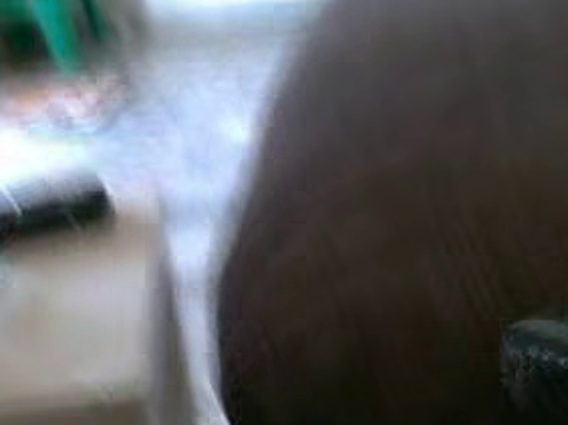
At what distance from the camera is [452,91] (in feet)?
0.817

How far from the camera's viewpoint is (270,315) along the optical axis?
0.668 feet

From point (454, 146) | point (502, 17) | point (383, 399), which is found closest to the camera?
point (383, 399)

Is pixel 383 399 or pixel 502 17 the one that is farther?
pixel 502 17

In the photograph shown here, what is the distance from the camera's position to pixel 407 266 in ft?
0.635

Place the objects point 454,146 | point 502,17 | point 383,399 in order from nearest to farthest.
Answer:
point 383,399 < point 454,146 < point 502,17

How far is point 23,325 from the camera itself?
0.594 metres

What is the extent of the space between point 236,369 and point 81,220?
56.5cm

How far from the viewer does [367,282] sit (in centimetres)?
19.4

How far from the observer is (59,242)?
72.2cm

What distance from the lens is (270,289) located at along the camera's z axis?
20.8 cm

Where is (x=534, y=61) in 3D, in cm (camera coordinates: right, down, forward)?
(7.4, -4.5, 26.1)

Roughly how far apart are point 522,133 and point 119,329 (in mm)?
410

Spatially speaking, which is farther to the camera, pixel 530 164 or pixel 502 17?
pixel 502 17

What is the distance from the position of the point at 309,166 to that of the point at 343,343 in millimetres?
69

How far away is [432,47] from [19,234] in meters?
0.532

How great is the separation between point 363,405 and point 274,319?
0.031 metres

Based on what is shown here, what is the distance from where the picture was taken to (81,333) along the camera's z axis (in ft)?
1.890

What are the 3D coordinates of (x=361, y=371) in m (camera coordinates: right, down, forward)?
(0.017, 0.036, 0.187)

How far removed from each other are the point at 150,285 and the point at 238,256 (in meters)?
0.424

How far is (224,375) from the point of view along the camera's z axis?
21.0 cm

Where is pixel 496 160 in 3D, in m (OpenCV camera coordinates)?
(0.052, -0.013, 0.213)

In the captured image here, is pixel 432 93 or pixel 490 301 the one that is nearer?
pixel 490 301
